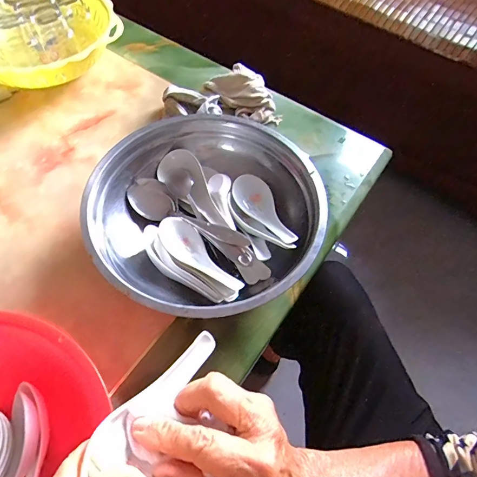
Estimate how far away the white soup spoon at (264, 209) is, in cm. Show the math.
Edge pixels: (237, 177), (294, 242)
Physical span across the view ≈ 10.4 cm
Apparent span = √((294 − 237)² + (242 − 177)²) = 86 px
Focal length ≈ 360 px
Depth = focal length × physical span ÷ apparent span = 360 × 10.4 ÷ 86 = 43.5 cm
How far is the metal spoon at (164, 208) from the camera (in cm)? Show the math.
Edge pixels: (132, 184), (244, 247)
Physical span across the view ≈ 15.1 cm
Apparent span = √((244 − 132)² + (247 − 184)²) = 129 px
Depth = focal length × physical span ÷ apparent span = 360 × 15.1 ÷ 129 = 42.1 cm
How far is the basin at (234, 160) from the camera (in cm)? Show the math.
Edge pixels: (80, 216), (328, 216)
Physical span across the view ≈ 29.3 cm
Apparent span = 328 − 80 = 248 px
Depth = focal length × physical span ÷ apparent span = 360 × 29.3 ÷ 248 = 42.5 cm
